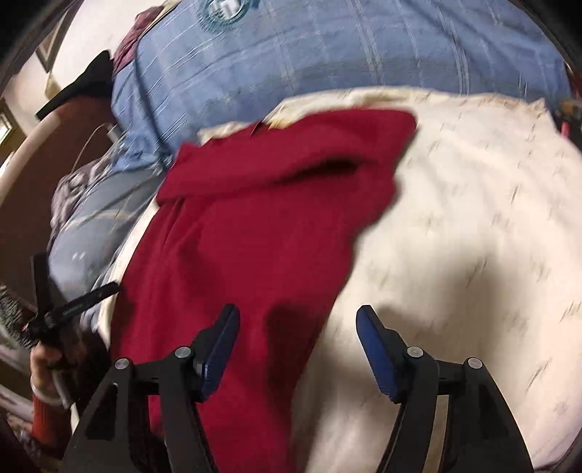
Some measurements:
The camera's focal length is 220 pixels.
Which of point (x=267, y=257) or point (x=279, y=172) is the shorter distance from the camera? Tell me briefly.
Looking at point (x=267, y=257) and point (x=279, y=172), the camera sits closer to point (x=267, y=257).
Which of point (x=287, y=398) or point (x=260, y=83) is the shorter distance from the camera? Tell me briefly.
Looking at point (x=287, y=398) and point (x=260, y=83), the camera sits closer to point (x=287, y=398).
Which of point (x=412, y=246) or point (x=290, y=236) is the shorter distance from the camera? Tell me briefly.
Looking at point (x=412, y=246) and point (x=290, y=236), the camera sits closer to point (x=412, y=246).
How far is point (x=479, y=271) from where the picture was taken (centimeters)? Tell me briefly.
From the lens, point (x=479, y=271) is about 10.8 centimeters away.
